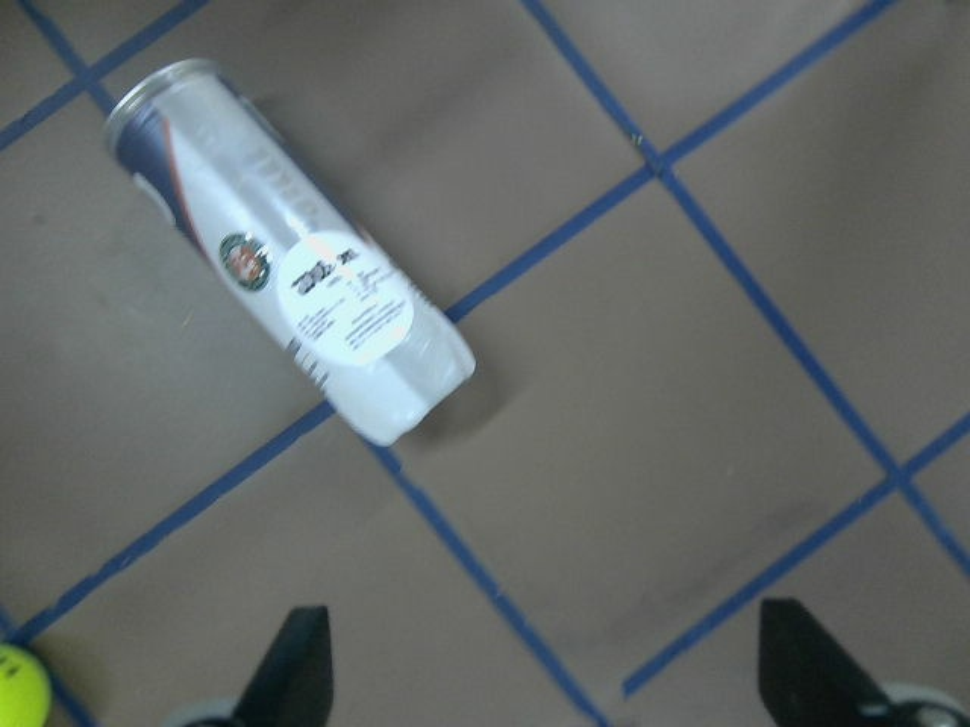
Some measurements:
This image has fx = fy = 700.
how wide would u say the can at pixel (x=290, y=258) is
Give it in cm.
6.7

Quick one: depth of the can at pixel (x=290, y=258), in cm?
33.9

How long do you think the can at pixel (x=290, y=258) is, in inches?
8.3

